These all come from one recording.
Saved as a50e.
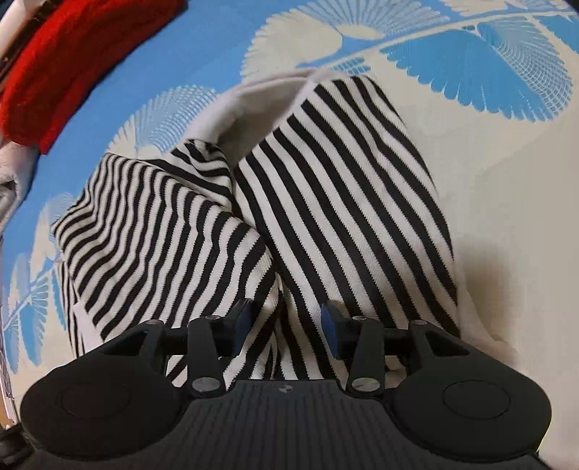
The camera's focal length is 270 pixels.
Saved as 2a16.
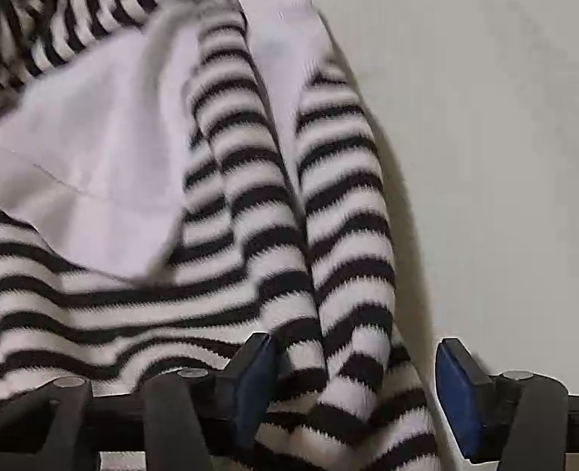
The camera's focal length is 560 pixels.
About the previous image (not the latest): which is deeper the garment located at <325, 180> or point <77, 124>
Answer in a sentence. Between the garment located at <325, 180> and point <77, 124>, the one lying at greater depth is point <77, 124>.
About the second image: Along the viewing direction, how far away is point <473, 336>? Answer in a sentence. Point <473, 336> has a depth from the camera of 17.7 centimeters.
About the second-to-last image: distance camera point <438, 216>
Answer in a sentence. The z-distance from the camera to point <438, 216> is 15.9 centimeters.
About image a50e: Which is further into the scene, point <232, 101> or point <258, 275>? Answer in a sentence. Depth comparison of point <232, 101> and point <258, 275>: the farther is point <232, 101>.
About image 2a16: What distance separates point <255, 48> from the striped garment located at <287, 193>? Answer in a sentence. The 3D distance between point <255, 48> and the striped garment located at <287, 193> comes to 7.3 centimeters.
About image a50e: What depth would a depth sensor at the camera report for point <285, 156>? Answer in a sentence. Point <285, 156> is at a depth of 20.0 centimeters.
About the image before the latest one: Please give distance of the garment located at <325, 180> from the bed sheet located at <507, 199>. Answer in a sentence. Going straight from the garment located at <325, 180> to the bed sheet located at <507, 199> covers 14.3 centimeters.
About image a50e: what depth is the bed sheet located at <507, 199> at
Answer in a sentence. The camera depth at the bed sheet located at <507, 199> is 15.3 centimeters.
